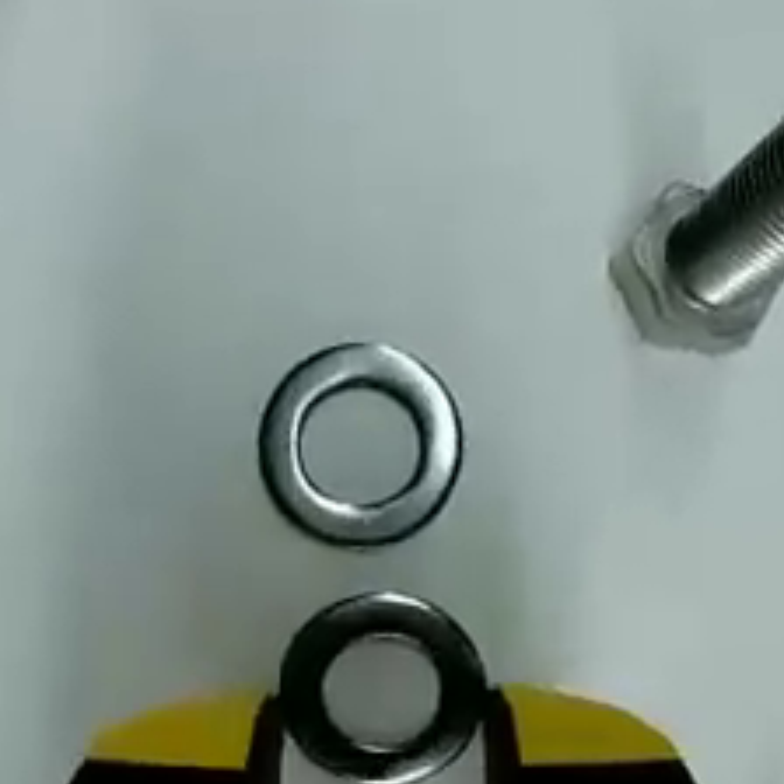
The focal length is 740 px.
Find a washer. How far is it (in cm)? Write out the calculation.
Location: (390, 372)
Opposite edges: (260, 444), (460, 444)
Span in pixels = 460 − 260 = 200 px
Real span ≈ 3.6 cm
Depth = focal length × real span ÷ span in pixels = 740 × 3.6 ÷ 200 = 13.3 cm
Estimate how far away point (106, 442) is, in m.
0.13
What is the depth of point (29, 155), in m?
0.15
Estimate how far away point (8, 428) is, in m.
0.14
